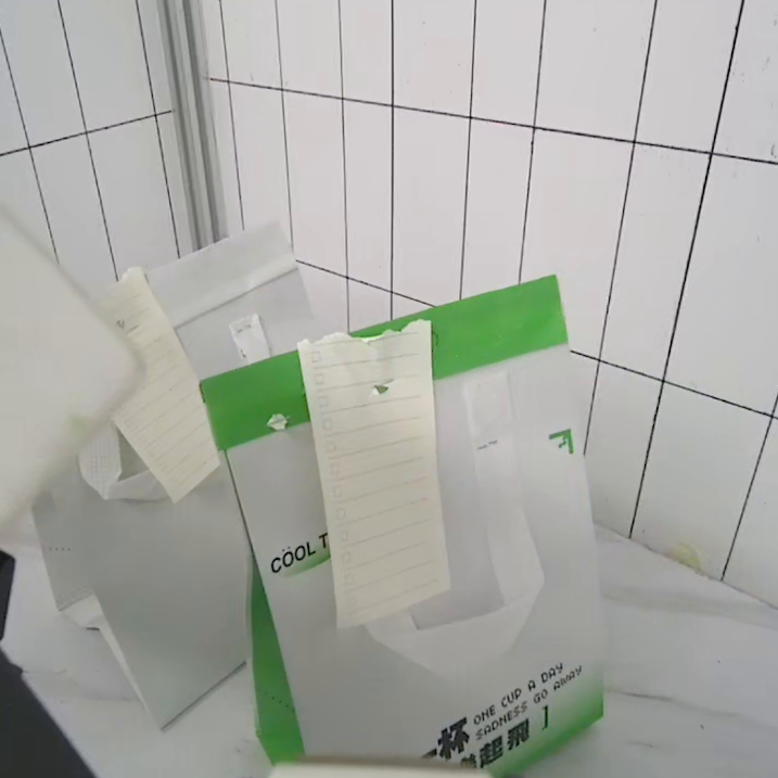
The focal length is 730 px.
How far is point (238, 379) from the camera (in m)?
0.327
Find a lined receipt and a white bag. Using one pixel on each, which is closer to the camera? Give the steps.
Lined receipt: pixel (369, 377), depth ≈ 35.6 cm
White bag: pixel (462, 679), depth ≈ 39.4 cm
Depths: 35.6 < 39.4
Answer: lined receipt
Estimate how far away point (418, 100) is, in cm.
60.6
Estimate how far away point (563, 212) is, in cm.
55.9
